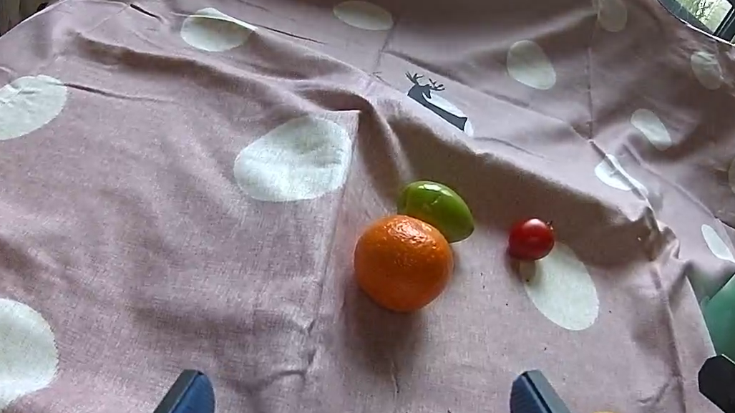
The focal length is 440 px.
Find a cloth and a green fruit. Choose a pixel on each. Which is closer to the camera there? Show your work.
Cloth: at (80, 222), depth ≈ 18.2 cm
Green fruit: at (436, 210), depth ≈ 23.3 cm
Depths: 18.2 < 23.3
Closer: cloth
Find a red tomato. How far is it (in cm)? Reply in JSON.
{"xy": [531, 238], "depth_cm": 26.1}
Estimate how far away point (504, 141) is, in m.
0.36
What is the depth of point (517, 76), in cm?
43.1
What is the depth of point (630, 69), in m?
0.48
